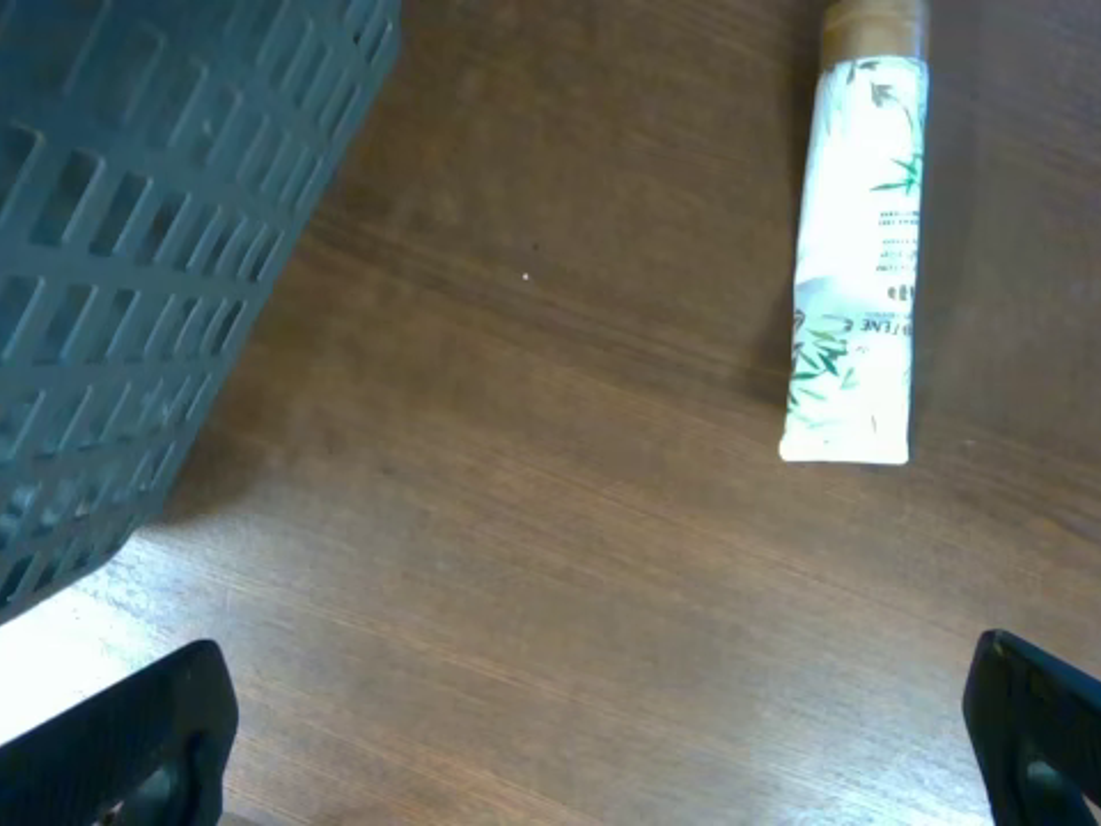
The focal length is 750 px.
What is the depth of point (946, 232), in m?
0.373
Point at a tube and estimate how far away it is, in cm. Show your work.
Location: (865, 157)
Opposite edges: (802, 227), (919, 234)
Apparent size = sqrt((919 - 802)^2 + (234 - 227)^2) = 117 px
Real size: about 5.1 cm
Depth = focal length * real size / apparent size = 750 * 5.1 / 117 = 32.7 cm
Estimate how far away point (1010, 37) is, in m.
0.368
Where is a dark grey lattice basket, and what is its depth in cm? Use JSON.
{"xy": [111, 136], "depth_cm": 19.9}
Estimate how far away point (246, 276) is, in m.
0.334
